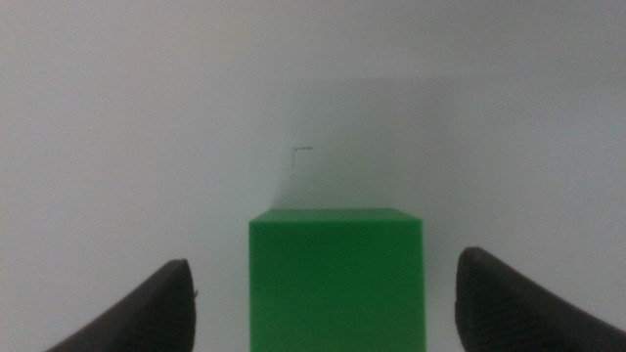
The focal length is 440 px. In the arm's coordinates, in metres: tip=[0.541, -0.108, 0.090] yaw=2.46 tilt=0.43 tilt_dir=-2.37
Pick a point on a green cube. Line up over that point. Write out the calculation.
Green cube: at (334, 284)
Spot straight below the gripper: (323, 280)
Error right in the picture ≈ 0.003 m
Error up in the picture ≈ -0.001 m
Picture right, in the arm's axes = (cos(yaw), sin(yaw)) = (cos(2.46), sin(2.46)) = (-0.777, 0.630)
Picture up, in the arm's axes = (-sin(yaw), cos(yaw)) = (-0.630, -0.777)
Move = error right × picture right + error up × picture up = 0.003 × (-0.777, 0.630) + (-0.001) × (-0.630, -0.777) = (-0.002, 0.003) m
Goal = tip + move = (0.541, -0.108) + (-0.002, 0.003) = (0.539, -0.105) m
Length of the move = √((-0.002)² + 0.003²) = 0.004 m
Lined up already (within 0.02 m)? 0.004 < 0.02, so yes
